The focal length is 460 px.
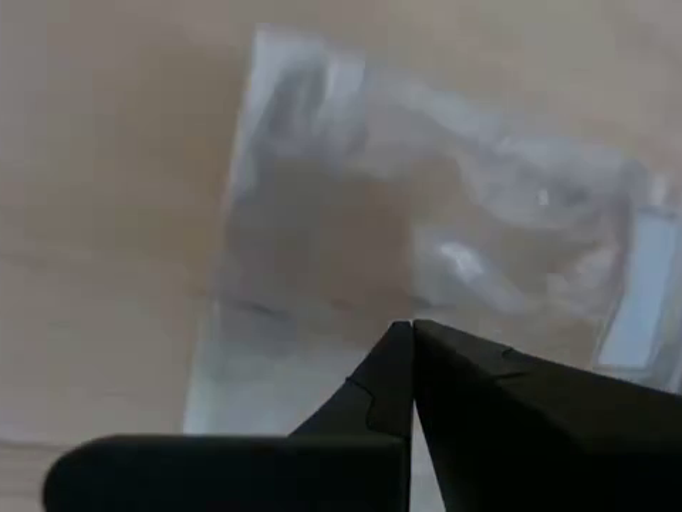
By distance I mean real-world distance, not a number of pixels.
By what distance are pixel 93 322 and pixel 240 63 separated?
5.9cm

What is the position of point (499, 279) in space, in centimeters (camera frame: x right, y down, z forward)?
(4.2, 0.6, 11.8)

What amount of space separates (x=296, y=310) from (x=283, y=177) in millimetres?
30

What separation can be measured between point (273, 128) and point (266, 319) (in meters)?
0.042

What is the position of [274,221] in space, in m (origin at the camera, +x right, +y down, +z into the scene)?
(-0.014, -0.007, 0.099)

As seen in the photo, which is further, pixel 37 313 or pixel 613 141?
pixel 613 141

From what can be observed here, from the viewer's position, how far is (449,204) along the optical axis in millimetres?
109

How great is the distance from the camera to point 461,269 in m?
0.115

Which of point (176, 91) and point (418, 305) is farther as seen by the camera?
point (418, 305)

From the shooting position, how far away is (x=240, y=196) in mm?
96

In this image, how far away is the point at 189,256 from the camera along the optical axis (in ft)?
0.318

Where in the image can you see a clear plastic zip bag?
(479, 270)

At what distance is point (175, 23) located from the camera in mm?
86

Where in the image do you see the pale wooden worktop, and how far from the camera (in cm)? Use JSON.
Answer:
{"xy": [68, 214], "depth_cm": 8.9}

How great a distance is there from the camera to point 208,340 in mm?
103

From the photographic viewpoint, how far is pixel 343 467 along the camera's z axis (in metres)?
0.035

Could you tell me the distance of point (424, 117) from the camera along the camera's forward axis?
0.336 ft

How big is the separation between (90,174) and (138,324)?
0.031m
